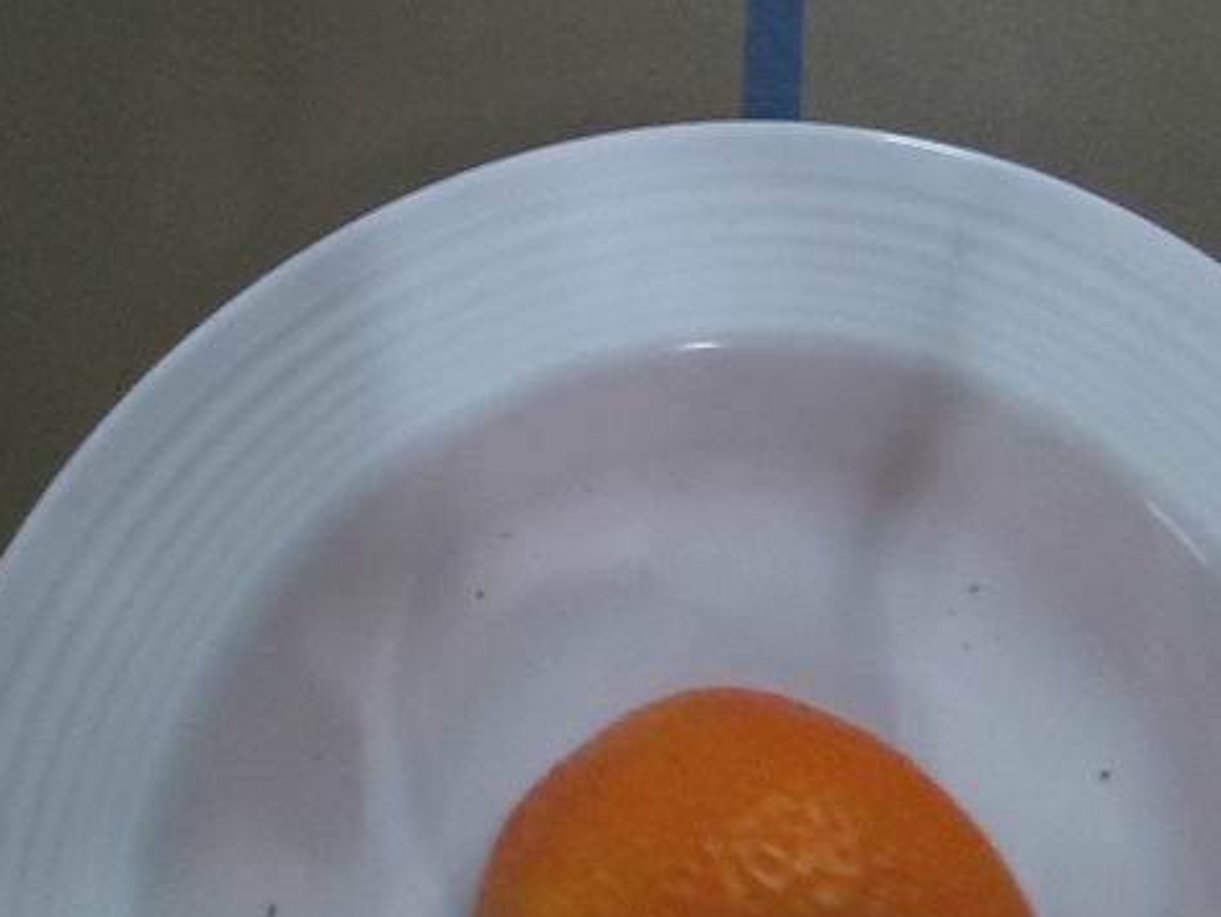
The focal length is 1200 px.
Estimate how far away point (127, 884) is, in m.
0.155
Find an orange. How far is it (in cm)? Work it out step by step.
Pixel: (732, 838)
Edge pixels: (501, 837), (982, 837)
Size in the image = 982 - 501 = 481 px
Real size: about 5.9 cm
Depth = focal length * real size / size in the image = 1200 * 5.9 / 481 = 14.7 cm
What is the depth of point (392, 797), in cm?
17.2
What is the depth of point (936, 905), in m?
0.133
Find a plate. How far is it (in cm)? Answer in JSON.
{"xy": [869, 426], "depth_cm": 17.4}
